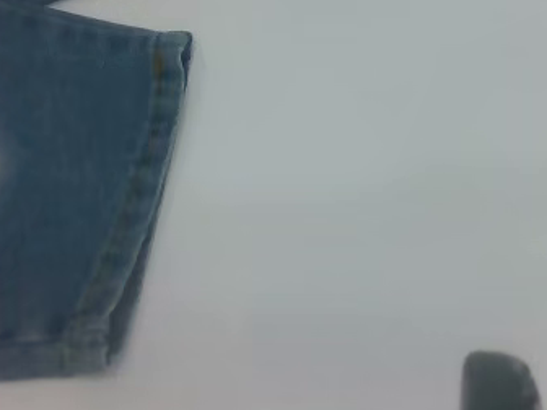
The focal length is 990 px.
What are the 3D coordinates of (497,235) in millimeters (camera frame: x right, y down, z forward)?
(104, 14, 456)

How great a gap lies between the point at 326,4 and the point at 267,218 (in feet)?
0.45

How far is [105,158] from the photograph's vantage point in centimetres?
50.0

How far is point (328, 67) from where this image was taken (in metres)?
0.52

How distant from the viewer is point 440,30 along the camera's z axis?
0.52 meters

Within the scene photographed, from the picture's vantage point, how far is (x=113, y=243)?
47.3 cm

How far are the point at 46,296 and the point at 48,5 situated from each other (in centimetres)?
18.6

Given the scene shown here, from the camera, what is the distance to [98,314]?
1.484ft

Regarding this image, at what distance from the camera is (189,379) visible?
43.5 centimetres

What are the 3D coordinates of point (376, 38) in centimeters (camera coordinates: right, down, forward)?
(5.5, -8.9, 52.4)

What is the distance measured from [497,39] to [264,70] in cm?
12.4

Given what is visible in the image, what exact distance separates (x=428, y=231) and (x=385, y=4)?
14.4 centimetres

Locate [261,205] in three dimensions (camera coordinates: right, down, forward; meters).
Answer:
(-0.006, 0.000, 0.477)

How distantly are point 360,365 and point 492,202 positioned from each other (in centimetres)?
10.2

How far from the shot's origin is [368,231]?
46.4 cm

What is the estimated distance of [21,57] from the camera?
21.10 inches

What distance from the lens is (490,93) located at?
1.631 ft

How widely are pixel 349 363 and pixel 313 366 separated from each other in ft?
0.05
